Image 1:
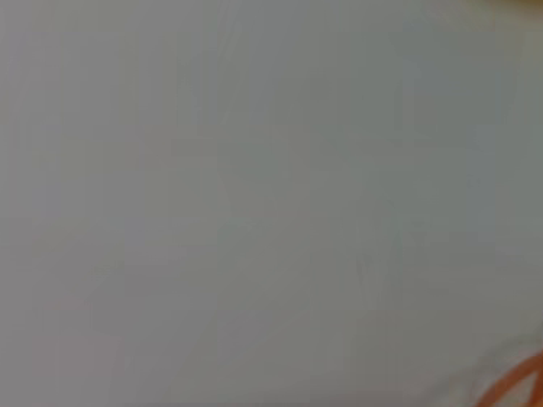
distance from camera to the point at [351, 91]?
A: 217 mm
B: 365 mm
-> B
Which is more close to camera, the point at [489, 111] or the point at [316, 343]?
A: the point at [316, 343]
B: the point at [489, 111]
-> A
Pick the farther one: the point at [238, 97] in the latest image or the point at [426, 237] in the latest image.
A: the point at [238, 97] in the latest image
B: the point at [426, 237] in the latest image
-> A
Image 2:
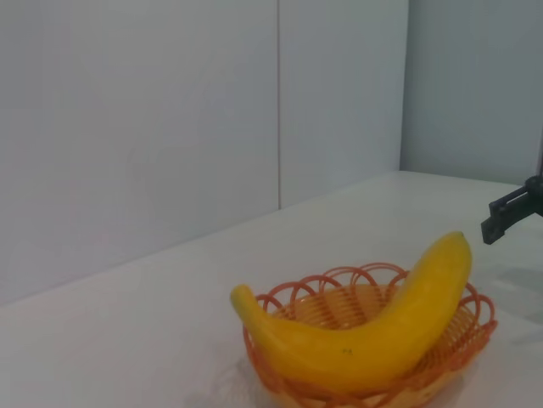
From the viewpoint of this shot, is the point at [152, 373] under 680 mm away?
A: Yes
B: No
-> A
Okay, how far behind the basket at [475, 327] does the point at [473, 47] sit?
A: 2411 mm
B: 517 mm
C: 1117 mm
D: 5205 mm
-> B
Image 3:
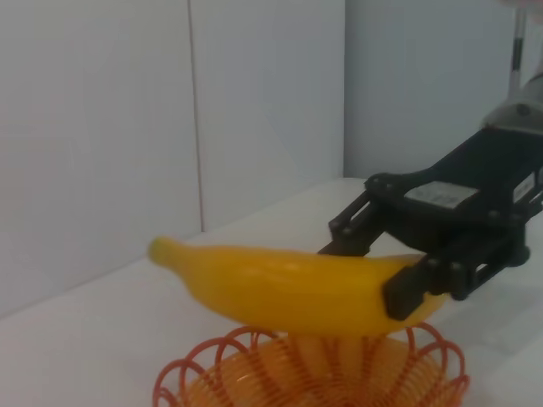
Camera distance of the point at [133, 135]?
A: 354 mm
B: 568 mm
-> B
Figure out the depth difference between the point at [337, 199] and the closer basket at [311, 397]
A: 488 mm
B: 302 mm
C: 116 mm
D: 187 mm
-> A
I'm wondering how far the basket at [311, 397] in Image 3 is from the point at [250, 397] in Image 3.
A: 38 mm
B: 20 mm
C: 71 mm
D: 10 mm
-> A
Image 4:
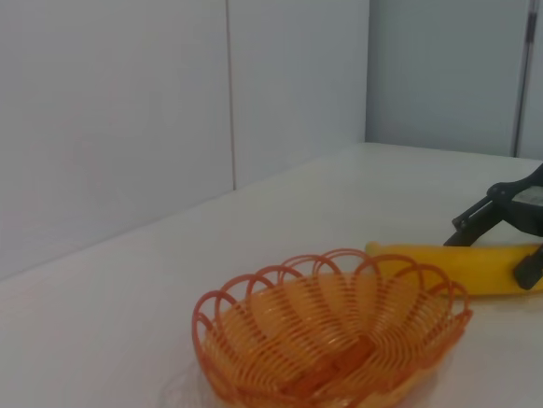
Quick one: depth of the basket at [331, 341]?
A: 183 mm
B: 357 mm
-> B
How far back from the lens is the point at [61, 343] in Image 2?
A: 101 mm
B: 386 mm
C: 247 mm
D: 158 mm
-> B
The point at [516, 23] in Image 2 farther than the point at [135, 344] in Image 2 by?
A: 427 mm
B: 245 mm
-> A
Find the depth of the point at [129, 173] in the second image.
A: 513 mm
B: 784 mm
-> A
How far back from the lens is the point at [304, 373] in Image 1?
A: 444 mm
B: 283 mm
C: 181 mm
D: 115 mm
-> B
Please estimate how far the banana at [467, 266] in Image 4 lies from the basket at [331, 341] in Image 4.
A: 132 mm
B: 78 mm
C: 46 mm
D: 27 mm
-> A
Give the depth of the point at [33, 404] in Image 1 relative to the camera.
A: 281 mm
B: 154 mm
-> A
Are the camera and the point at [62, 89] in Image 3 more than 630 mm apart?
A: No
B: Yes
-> A
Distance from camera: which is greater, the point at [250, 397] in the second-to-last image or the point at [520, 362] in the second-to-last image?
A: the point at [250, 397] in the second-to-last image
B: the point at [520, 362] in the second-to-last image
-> B
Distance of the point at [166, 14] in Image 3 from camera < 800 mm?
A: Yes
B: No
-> A
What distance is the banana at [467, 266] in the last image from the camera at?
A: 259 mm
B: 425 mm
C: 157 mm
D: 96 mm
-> B
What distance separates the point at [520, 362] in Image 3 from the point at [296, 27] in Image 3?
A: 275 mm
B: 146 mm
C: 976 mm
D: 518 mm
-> D
